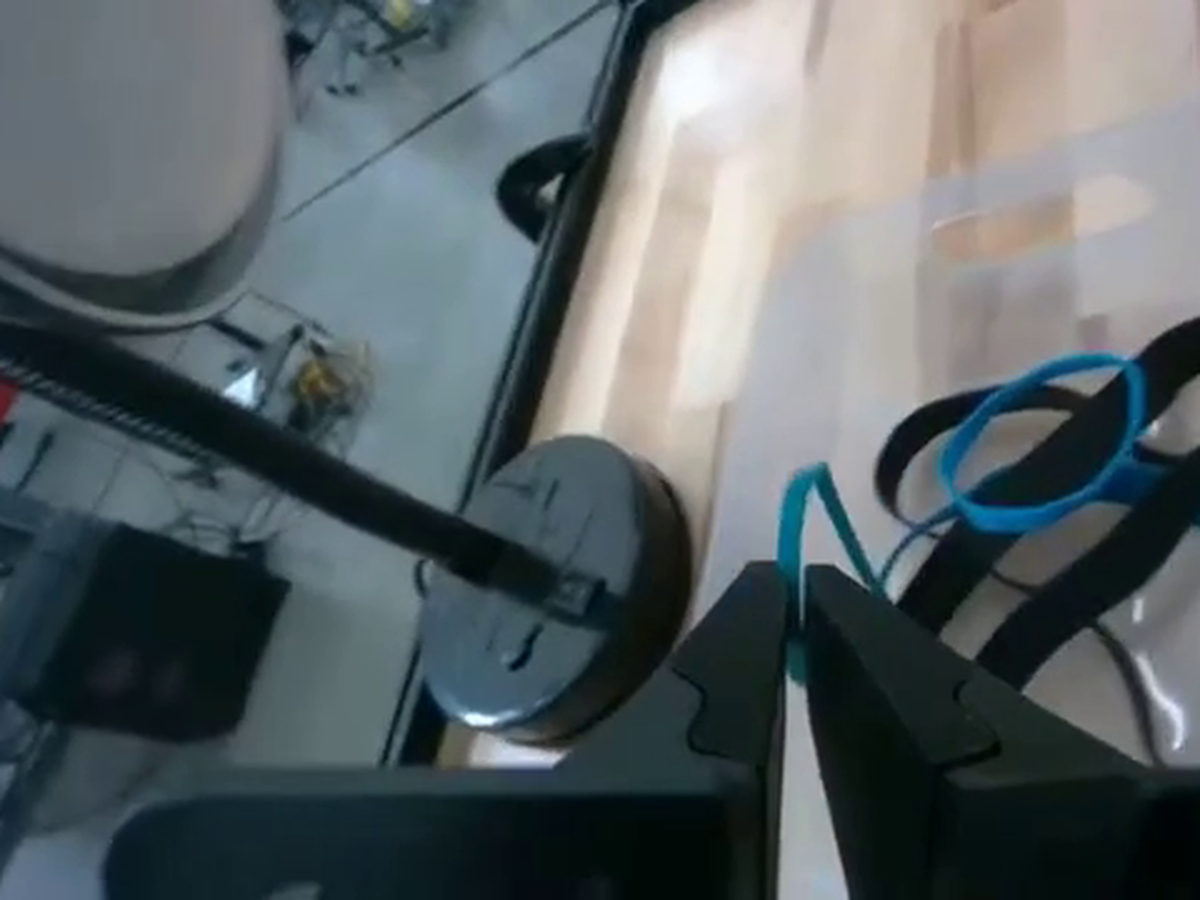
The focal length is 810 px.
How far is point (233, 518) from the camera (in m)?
2.725
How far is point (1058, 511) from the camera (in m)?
0.203
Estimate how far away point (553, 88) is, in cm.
287.0
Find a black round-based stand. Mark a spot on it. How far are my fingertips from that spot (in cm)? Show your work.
Where the fingertips would meet: pixel (794, 599), depth ≈ 11.0 cm
Black round-based stand: pixel (538, 663), depth ≈ 29.8 cm
Forward = object depth - fingertip depth = 29.8 - 11.0 = 18.8 cm
Right of the fingertips ≈ -7.7 cm
Down from the fingertips ≈ 5.7 cm
Straight-line distance = √(forward² + right² + down²) = √(18.8² + (-7.7)² + 5.7²) = 21.1 cm
